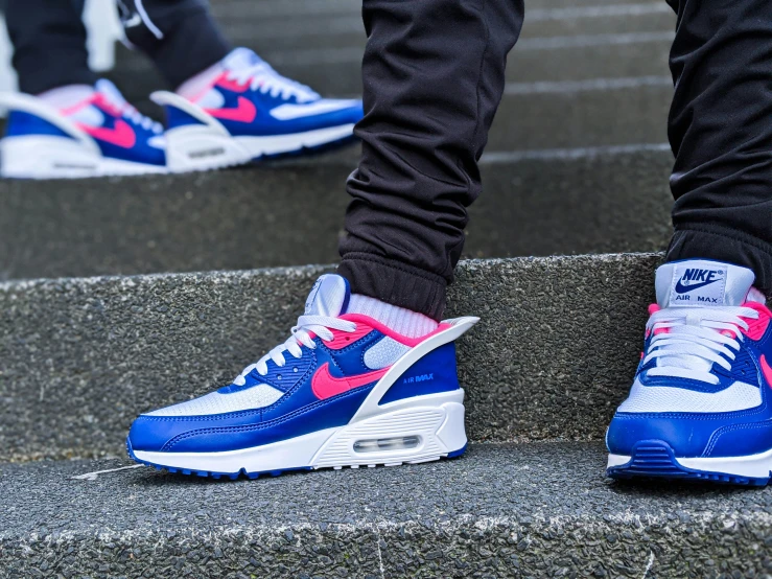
How far into the scene is the white sock at (392,316), counting from the camera?

~1.021 metres.

What is the depth value of the rubber outsole at (252,475)?

~1.004 metres.

what depth is the sneaker at (321,400) at

~1.011 metres.

Measure the straight-line distance from the white sock at (392,316) to the black pant cuff at (395,283).

~0.032 metres.

From where this photo was taken, how far away is the black pant cuff at (395,283)?

~1.006 metres.

How far would I have to move to get from the sneaker at (321,400) to the rubber outsole at (252,475) in a straight line?

~0.086 metres.

What's the camera depth reading for pixel (468,54)?

~0.985 metres.

Estimate, in the real 3D scene, the distance from pixel (442,359) to pixel (44,296).

~0.404 metres.

